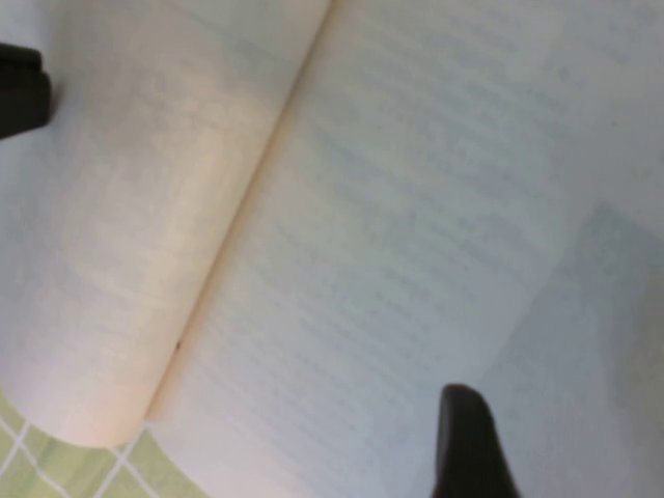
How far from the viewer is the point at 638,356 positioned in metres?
0.160

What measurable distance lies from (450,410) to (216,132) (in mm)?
110

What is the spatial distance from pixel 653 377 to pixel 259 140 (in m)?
0.123

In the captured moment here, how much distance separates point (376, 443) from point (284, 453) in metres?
0.033

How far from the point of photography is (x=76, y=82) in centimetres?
19.2

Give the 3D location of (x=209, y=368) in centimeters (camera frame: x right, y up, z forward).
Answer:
(-4.1, -3.6, 21.4)

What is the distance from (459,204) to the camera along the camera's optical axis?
17.1 centimetres

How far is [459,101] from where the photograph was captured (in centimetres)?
16.7

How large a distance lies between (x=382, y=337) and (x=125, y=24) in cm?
11.7

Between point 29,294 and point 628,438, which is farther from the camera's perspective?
point 29,294

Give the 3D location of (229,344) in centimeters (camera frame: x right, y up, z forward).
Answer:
(-3.3, -2.7, 20.9)

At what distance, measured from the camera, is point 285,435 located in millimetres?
205

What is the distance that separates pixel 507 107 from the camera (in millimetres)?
163

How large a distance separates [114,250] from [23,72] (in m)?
0.057

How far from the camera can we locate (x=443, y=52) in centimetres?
16.7

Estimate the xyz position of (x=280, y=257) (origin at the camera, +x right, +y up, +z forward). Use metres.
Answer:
(-0.015, 0.001, 0.195)

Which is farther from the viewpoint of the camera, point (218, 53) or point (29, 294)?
point (29, 294)

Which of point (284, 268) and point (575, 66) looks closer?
point (575, 66)

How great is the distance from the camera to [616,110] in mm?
155

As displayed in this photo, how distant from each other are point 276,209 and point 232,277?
28 mm

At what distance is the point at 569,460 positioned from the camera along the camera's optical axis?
17.0 cm
